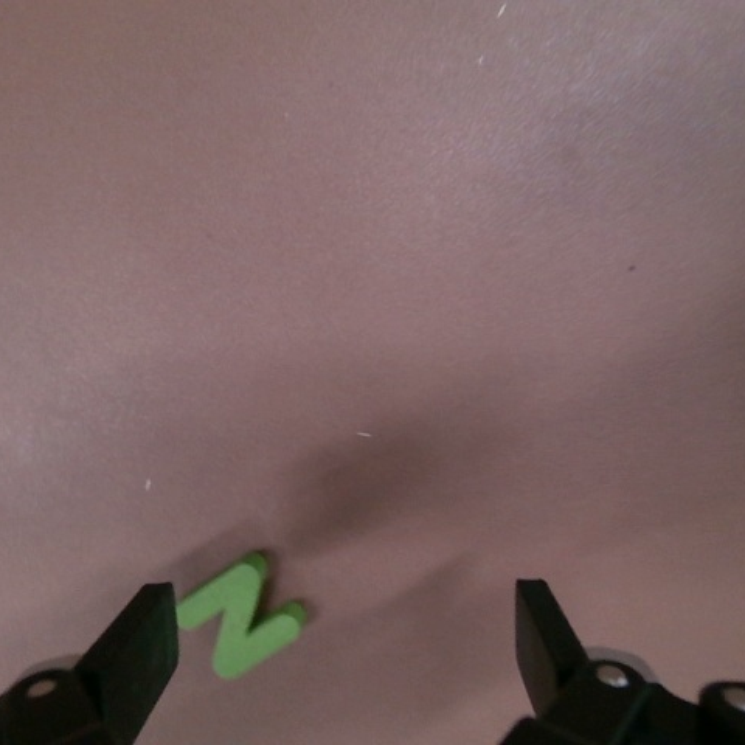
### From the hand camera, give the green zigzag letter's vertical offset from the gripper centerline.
Down 1.0 inches

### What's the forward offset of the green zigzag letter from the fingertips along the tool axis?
Roughly 0.8 inches

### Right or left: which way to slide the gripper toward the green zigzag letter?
Left

